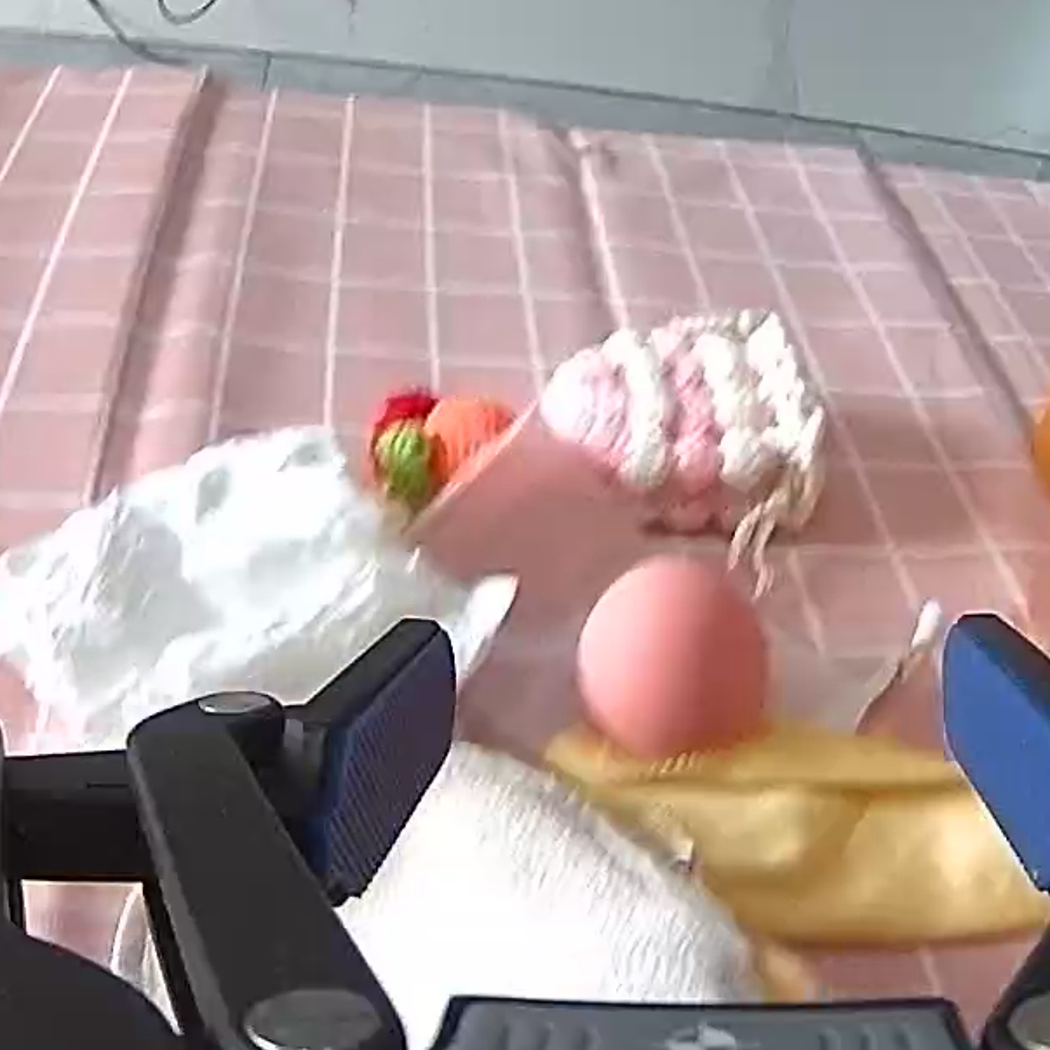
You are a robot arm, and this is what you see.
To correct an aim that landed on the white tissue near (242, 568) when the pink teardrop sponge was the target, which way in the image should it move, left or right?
Right

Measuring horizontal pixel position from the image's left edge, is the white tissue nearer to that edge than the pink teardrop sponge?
Yes

